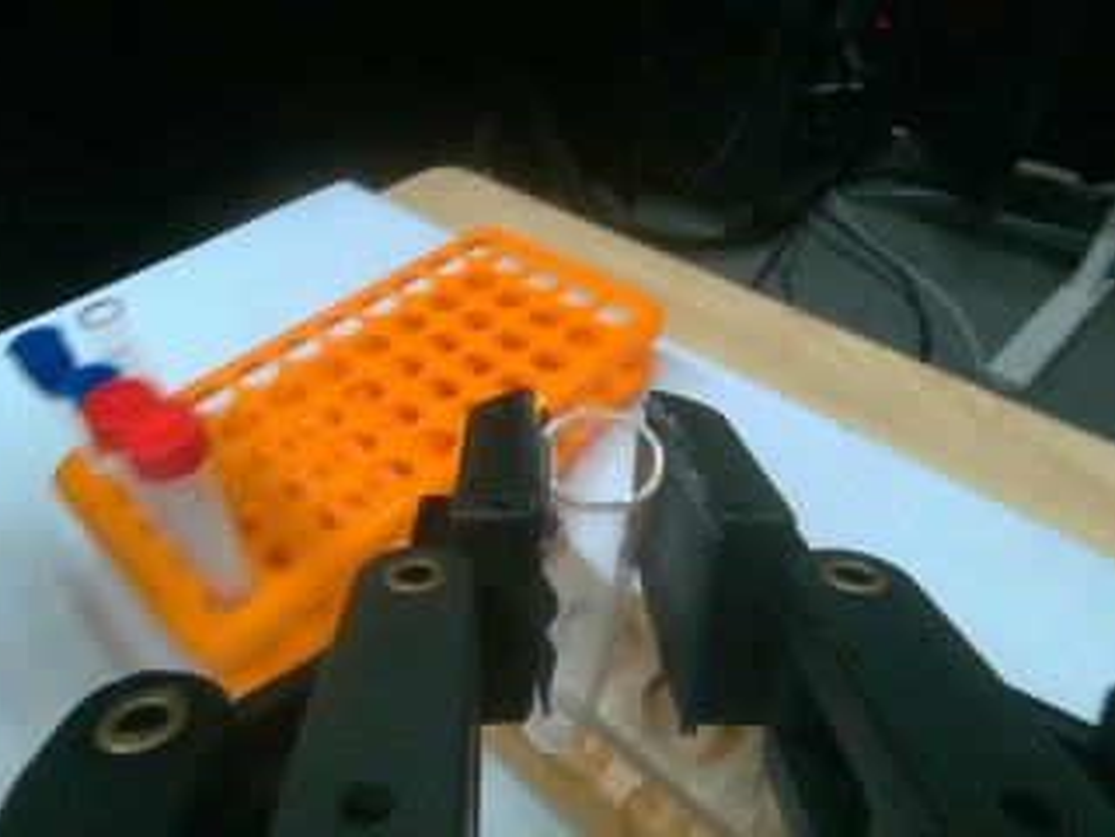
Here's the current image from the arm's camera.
* **the blue cap at (40,353) or the red cap at (165,441) farther away:** blue cap
